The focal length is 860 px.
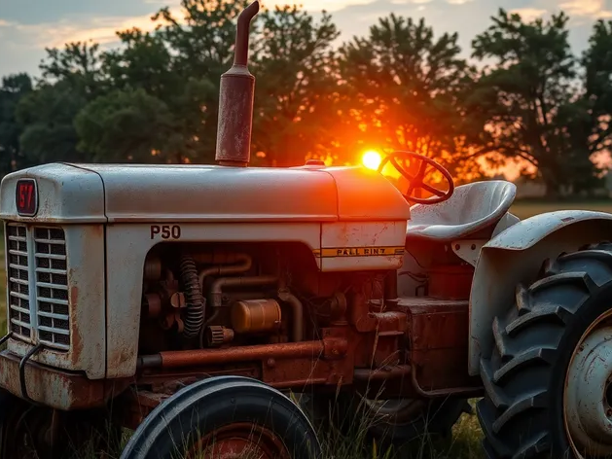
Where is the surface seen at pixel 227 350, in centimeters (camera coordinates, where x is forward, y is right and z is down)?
(377, -35, 53)

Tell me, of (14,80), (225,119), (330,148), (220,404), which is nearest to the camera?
(220,404)

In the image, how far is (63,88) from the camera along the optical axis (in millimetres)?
57183

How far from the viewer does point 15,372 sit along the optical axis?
3.79m

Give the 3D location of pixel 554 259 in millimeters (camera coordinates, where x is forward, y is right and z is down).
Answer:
(4422, 1290, 154)

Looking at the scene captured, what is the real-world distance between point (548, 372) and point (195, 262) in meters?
1.65

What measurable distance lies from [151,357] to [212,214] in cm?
66

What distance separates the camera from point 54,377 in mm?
3518

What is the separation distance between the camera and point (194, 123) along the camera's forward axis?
4329 cm

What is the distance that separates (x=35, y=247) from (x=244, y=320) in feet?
3.09

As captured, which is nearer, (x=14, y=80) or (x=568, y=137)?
(x=568, y=137)

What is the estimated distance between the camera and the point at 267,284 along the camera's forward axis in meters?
4.00

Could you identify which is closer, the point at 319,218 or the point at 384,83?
the point at 319,218

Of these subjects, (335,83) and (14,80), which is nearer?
(335,83)

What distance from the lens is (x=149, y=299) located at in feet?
12.0

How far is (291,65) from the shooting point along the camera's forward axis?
43121 mm

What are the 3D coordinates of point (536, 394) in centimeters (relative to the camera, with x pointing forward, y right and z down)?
(376, 102, 73)

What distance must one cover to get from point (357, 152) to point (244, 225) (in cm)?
3750

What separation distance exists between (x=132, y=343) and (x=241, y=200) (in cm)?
75

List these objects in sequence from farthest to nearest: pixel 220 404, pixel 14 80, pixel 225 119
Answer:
pixel 14 80, pixel 225 119, pixel 220 404

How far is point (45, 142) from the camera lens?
2011 inches

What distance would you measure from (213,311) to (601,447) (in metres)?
2.01

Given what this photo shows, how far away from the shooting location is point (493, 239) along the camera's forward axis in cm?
423
